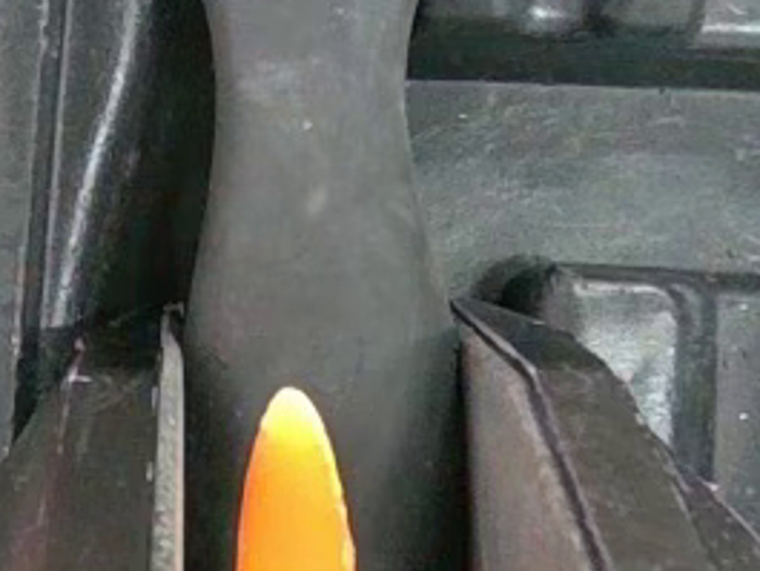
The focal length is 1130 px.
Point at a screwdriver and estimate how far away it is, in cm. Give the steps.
Pixel: (319, 337)
Opposite edges: (195, 264), (431, 263)
Size in the image = sqrt((431 - 195)**2 + (264 - 263)**2) = 236 px
Physical size ~ 2.0 cm
Distance from the camera = focal length * physical size / size in the image = 1130 * 2.0 / 236 = 9.6 cm
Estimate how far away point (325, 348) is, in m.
0.091
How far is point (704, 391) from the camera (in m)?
0.086
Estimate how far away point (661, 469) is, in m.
0.082
